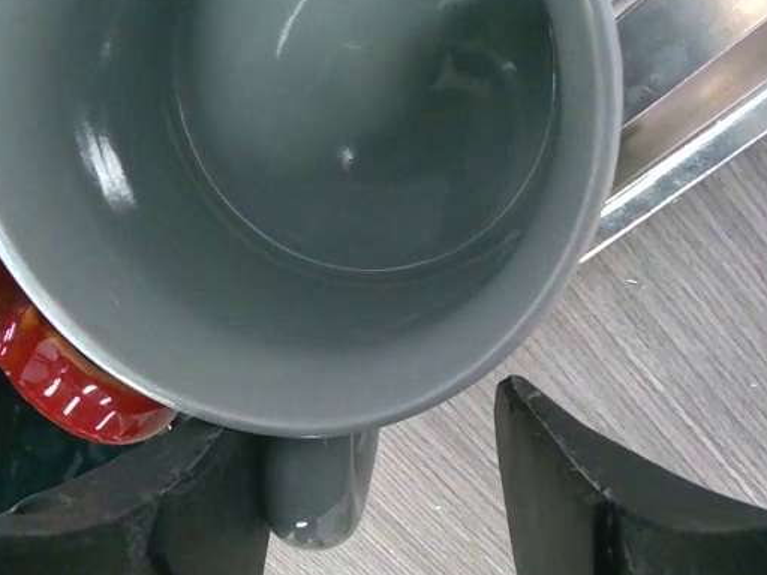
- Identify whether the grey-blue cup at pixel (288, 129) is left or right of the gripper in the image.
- Left.
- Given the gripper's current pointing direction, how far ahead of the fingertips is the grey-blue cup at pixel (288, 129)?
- 41 millimetres.
